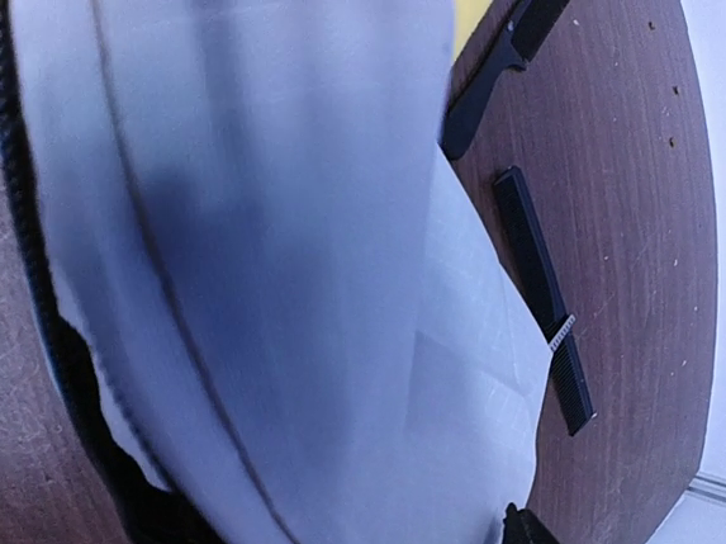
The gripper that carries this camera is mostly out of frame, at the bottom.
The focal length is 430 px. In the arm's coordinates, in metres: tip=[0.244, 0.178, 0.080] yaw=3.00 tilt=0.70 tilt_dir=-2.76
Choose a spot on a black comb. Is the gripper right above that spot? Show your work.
Black comb: pixel (536, 272)
Spot straight below the gripper: (302, 438)
Gap right in the image ≈ 0.125 m
Gap up in the image ≈ 0.058 m
Image right, in the arm's axes = (cos(yaw), sin(yaw)) = (cos(3.00), sin(3.00)) = (-0.990, 0.141)
Image up, in the arm's axes = (-sin(yaw), cos(yaw)) = (-0.141, -0.990)
Move = gap right × image right + gap up × image up = 0.125 × (-0.990, 0.141) + 0.058 × (-0.141, -0.990) = (-0.132, -0.040) m
New position = tip + move = (0.244, 0.178) + (-0.132, -0.040) = (0.112, 0.138) m
Length of the move = √((-0.132)² + (-0.040)²) = 0.138 m
Lined up (within 0.02 m)? 0.138 ≥ 0.02, so no
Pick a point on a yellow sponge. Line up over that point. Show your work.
Yellow sponge: pixel (465, 15)
Spot straight below the gripper: (302, 438)
Gap right in the image ≈ 0.053 m
Gap up in the image ≈ 0.159 m
Image right, in the arm's axes = (cos(yaw), sin(yaw)) = (cos(3.00), sin(3.00)) = (-0.990, 0.141)
Image up, in the arm's axes = (-sin(yaw), cos(yaw)) = (-0.141, -0.990)
Move = gap right × image right + gap up × image up = 0.053 × (-0.990, 0.141) + 0.159 × (-0.141, -0.990) = (-0.075, -0.150) m
New position = tip + move = (0.244, 0.178) + (-0.075, -0.150) = (0.169, 0.028) m
Length of the move = √((-0.075)² + (-0.150)²) = 0.168 m
Lined up before the move (within 0.02 m)? 0.168 ≥ 0.02, so no
